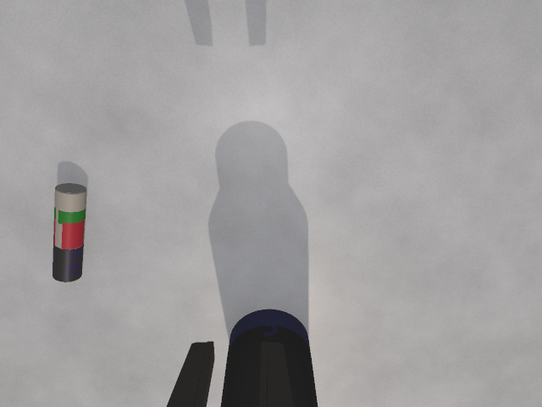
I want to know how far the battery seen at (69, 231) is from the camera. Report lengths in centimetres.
21.3
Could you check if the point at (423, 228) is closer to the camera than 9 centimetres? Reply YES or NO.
NO
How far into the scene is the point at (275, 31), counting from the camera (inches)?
7.6
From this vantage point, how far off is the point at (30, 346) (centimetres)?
25.5
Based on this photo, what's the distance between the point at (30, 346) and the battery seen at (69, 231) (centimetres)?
9.2
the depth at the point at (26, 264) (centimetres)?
23.5
